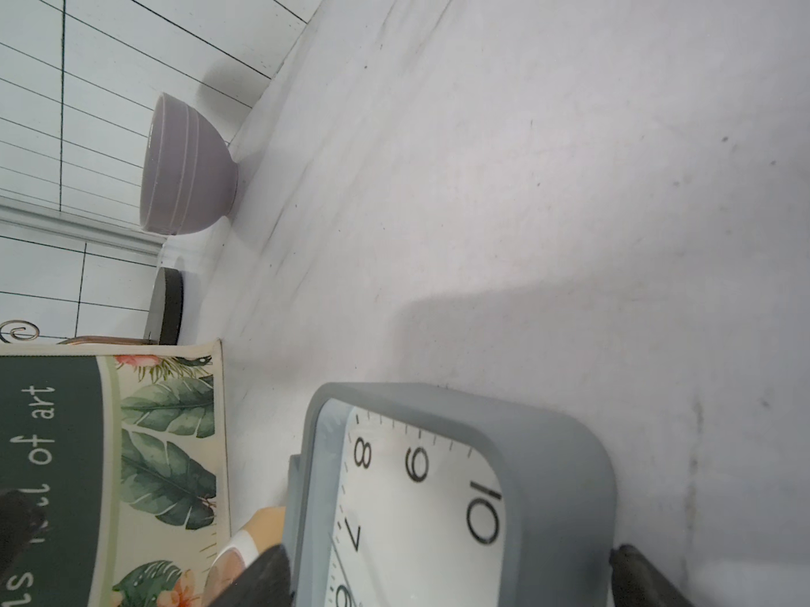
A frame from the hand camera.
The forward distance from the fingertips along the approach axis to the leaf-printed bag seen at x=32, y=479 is 11.2 centimeters.
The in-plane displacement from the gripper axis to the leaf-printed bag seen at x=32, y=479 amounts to 25.8 centimeters to the left and 8.6 centimeters down.
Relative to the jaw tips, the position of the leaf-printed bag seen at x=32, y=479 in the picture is higher.
